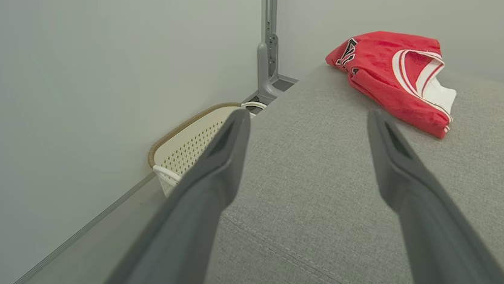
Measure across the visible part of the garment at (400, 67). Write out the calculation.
Real size ≈ 18.0 cm
Opposite edges: (356, 36), (452, 104)
Size in pixels = √((452 − 356)² + (104 − 36)²) = 118 px
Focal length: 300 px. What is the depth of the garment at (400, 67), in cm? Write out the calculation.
Distance from the camera = focal length × real size ÷ size in pixels = 300 × 18.0 ÷ 118 = 45.8 cm
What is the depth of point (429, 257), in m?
0.060
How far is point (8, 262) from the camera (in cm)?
44.0
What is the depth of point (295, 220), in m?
0.290
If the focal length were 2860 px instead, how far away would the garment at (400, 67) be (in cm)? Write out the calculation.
Distance from the camera = focal length × real size ÷ size in pixels = 2860 × 18.0 ÷ 118 = 436.3 cm
